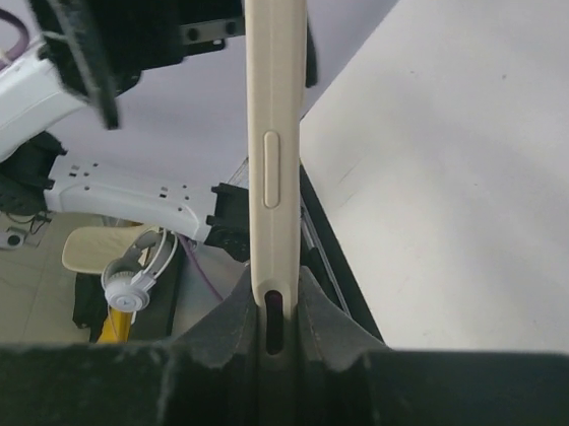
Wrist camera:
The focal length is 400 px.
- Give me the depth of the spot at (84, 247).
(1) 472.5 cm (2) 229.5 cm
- (2)
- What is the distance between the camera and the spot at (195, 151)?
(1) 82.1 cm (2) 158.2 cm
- (1)
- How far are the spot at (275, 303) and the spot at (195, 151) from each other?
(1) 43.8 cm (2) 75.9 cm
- (2)
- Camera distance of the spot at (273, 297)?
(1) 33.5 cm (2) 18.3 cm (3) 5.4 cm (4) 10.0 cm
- (4)
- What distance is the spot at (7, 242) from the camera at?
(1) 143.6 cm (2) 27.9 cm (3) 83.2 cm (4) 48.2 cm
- (3)
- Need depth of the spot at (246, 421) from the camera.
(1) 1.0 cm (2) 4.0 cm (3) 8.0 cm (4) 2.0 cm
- (3)
